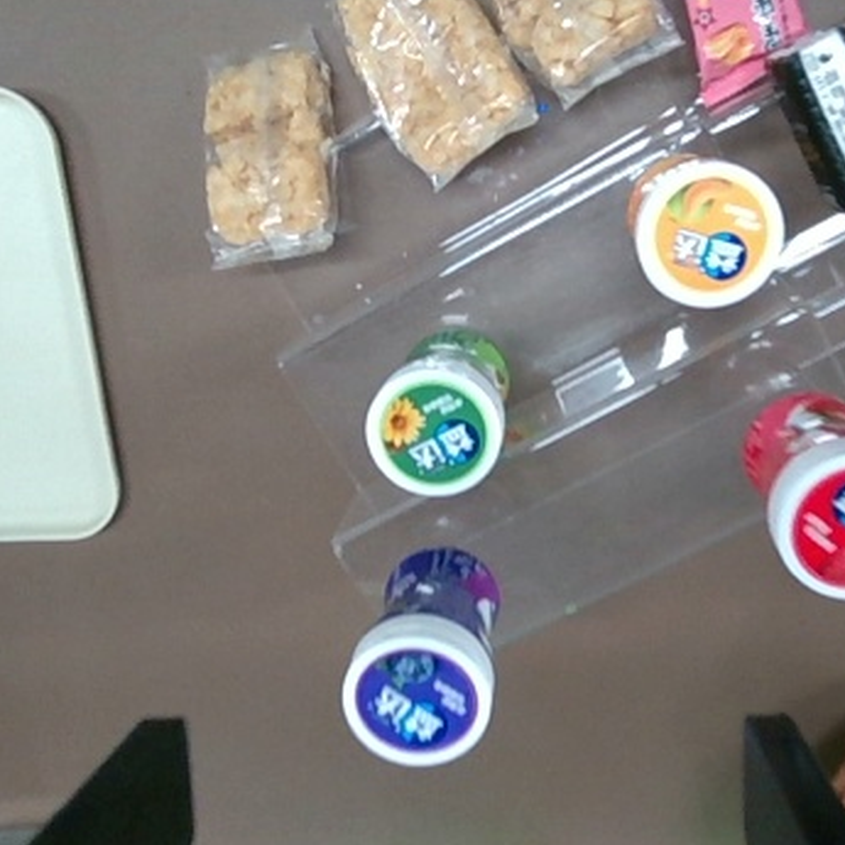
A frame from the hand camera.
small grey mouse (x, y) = small grey mouse not found
